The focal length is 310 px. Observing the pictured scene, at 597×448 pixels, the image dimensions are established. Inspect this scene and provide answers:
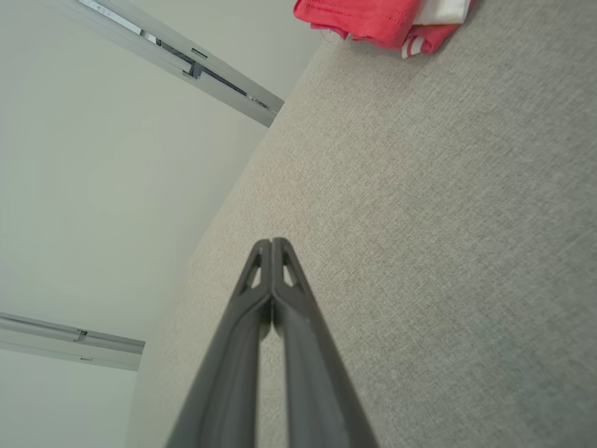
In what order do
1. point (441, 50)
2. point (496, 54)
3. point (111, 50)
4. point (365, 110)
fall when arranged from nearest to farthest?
point (496, 54) → point (441, 50) → point (365, 110) → point (111, 50)

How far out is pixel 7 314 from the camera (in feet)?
2.93

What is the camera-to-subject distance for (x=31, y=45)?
0.54 metres

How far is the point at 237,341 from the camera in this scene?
65 mm

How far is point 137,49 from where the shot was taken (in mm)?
596

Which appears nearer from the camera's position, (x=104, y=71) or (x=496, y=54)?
(x=496, y=54)

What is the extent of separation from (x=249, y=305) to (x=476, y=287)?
119 mm

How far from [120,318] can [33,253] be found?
375 millimetres

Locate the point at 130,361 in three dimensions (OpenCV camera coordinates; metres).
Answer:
(-0.603, 0.498, 1.032)

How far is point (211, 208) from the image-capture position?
33.78 inches

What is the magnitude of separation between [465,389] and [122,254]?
0.96 metres

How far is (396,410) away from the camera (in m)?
0.16

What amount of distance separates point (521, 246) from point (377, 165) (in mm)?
101

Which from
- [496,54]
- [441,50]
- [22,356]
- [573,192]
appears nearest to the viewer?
[573,192]

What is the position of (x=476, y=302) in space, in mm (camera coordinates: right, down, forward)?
(80, 35, 148)

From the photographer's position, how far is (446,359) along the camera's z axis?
5.95 inches

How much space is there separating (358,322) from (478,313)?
6.5cm

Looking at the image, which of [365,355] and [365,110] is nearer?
[365,355]

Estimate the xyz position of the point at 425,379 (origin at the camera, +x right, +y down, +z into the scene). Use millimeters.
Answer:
(61, 75, 155)

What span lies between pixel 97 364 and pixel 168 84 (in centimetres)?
93.0

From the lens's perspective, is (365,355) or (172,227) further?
(172,227)

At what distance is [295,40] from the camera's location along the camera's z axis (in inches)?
26.18

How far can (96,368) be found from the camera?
940 mm
